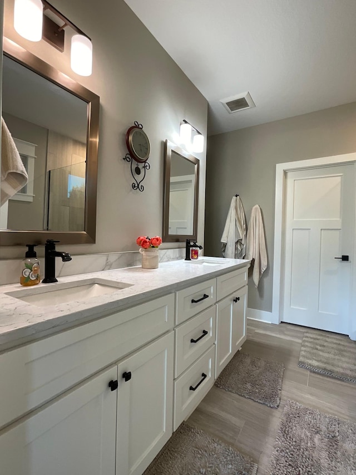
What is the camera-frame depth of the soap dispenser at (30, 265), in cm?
98.4
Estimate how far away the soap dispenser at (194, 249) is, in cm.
209.4
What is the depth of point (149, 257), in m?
1.521
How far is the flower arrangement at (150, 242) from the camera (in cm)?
152.6
